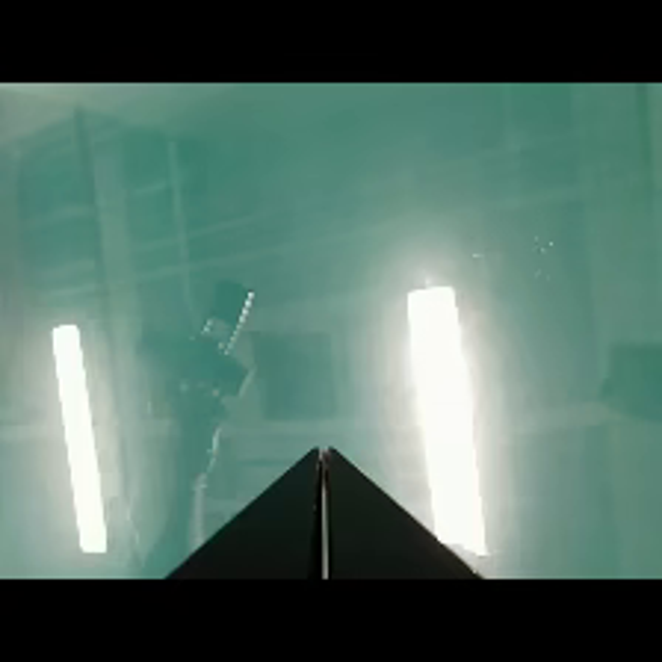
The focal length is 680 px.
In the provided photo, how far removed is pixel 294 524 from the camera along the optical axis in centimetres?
12.2

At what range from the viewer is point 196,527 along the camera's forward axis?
407 millimetres

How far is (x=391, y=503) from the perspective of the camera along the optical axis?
131mm

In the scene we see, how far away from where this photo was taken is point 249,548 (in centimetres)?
11.2

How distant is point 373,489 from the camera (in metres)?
0.139

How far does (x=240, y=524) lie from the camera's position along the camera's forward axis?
4.81 inches
